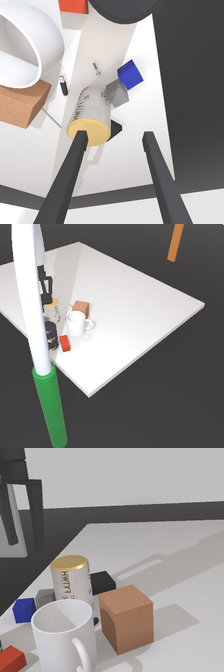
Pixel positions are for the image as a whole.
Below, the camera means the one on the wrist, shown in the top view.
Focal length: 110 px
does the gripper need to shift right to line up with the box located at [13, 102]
Nope
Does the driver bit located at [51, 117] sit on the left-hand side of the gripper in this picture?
Yep
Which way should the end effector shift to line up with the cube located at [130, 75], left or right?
right
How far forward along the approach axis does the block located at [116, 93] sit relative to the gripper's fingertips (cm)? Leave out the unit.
11.2
